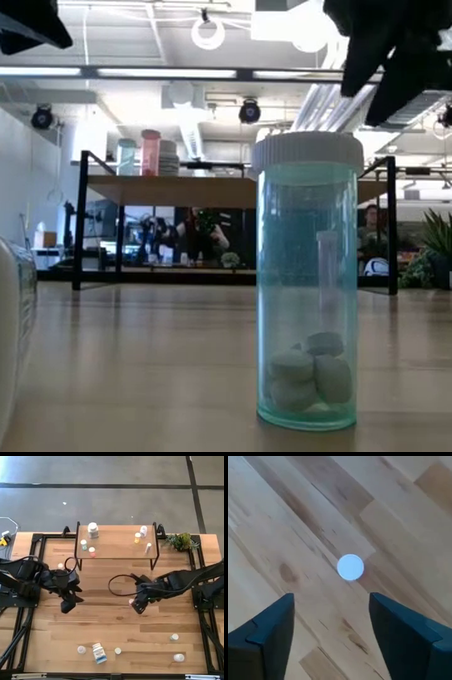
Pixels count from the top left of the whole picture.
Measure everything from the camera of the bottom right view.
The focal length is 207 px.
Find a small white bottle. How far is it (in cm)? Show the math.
Location: (350, 568)
Edges: (340, 557), (360, 576)
Apparent size = sqrt((360 - 340)^2 + (576 - 557)^2) = 28 px
Real size: about 2.7 cm
Depth = focal length * real size / apparent size = 207 * 2.7 / 28 = 20.0 cm
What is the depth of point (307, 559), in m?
0.28
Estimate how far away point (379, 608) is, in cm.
9.3
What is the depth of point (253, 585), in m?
0.30
